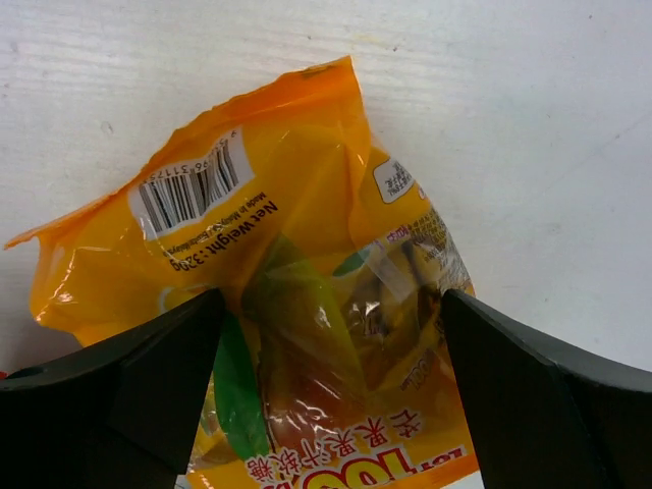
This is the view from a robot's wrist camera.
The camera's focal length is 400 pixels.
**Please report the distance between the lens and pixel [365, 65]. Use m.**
approximately 0.164 m

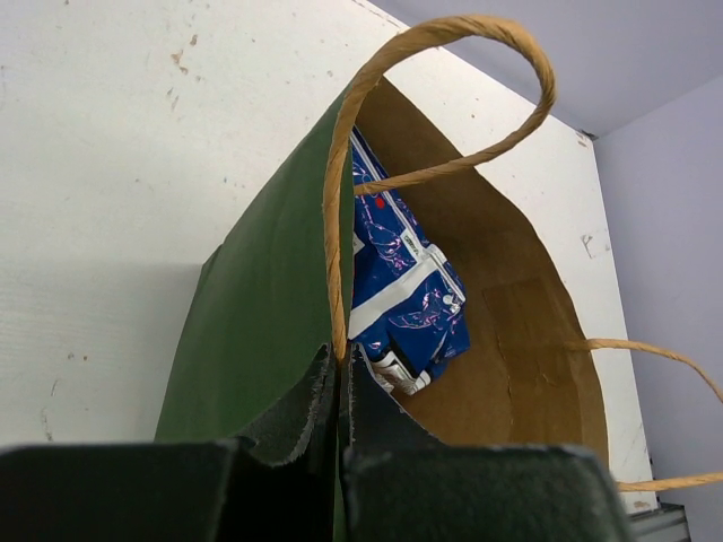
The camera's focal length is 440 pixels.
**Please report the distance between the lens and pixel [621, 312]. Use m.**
approximately 0.813 m

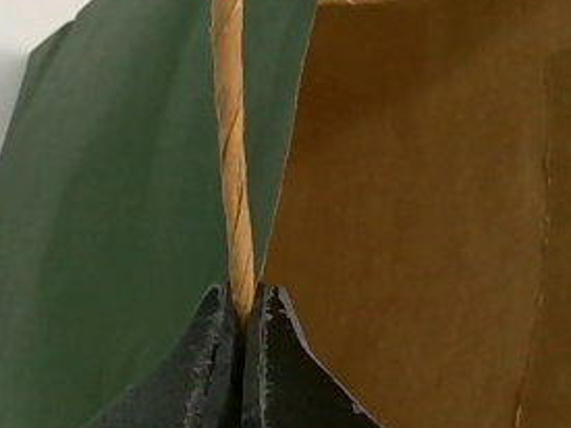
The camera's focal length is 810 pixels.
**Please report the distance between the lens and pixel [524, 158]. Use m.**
approximately 0.250 m

